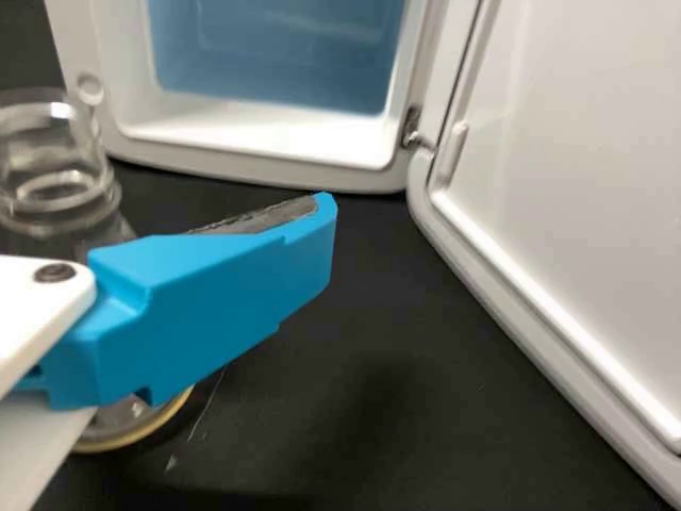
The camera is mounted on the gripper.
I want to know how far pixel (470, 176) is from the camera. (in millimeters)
292 mm.
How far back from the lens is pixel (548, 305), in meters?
0.247 m.
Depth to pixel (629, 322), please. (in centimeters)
20.9 cm.
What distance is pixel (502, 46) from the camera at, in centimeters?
25.4 cm.
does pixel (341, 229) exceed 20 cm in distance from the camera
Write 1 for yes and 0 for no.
1
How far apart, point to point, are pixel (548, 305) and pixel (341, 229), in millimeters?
151 mm.
